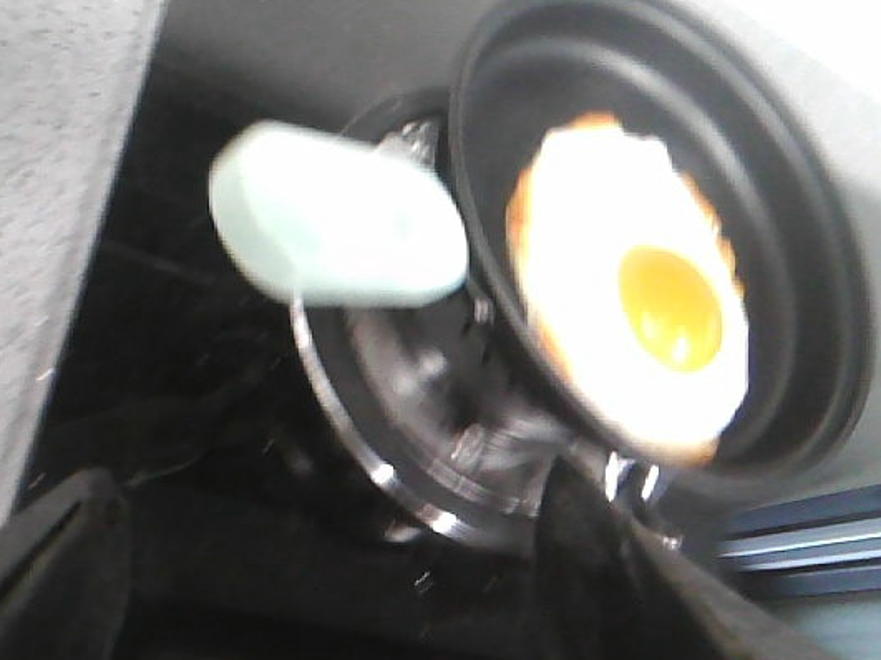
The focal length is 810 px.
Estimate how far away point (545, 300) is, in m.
0.227
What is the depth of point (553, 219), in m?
0.241
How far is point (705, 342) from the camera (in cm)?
25.2
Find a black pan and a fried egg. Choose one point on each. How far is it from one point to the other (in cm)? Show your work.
Black pan: pixel (554, 58), depth ≈ 27.2 cm
Fried egg: pixel (624, 262), depth ≈ 24.7 cm
Difference across the image ≈ 7.2 cm
Depth difference = 27.2 − 24.7 = 2.5 cm
Distance = √(difference across the image² + depth difference²) = √(7.2² + 2.5²) = 7.6 cm
